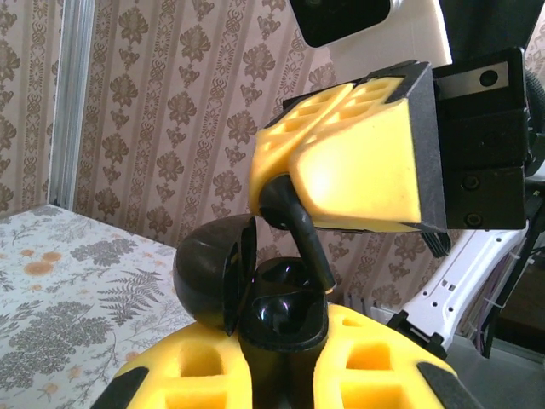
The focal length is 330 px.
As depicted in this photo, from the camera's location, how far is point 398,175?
8.8cm

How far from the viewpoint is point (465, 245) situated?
0.432m

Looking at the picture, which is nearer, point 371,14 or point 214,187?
point 371,14

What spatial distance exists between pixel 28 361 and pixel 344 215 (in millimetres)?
472

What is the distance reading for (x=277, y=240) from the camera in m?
0.762

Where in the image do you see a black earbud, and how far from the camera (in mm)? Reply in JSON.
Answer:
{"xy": [298, 231], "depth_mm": 82}

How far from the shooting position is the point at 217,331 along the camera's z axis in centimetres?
7.2

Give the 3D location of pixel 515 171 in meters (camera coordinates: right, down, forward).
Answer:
(0.087, -0.012, 0.119)

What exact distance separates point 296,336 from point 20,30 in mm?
800

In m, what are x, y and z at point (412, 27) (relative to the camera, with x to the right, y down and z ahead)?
(0.058, -0.075, 0.140)

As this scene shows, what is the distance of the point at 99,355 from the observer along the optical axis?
425 millimetres

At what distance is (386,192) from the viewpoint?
8.8 cm

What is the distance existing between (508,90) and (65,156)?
34.76 inches

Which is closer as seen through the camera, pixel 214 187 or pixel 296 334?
pixel 296 334

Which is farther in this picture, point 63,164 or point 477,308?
point 63,164

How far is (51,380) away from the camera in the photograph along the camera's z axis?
377 millimetres

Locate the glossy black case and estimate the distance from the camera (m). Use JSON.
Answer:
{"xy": [277, 316], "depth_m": 0.080}

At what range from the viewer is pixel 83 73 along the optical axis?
73.4 cm

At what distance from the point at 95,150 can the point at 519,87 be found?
848 mm
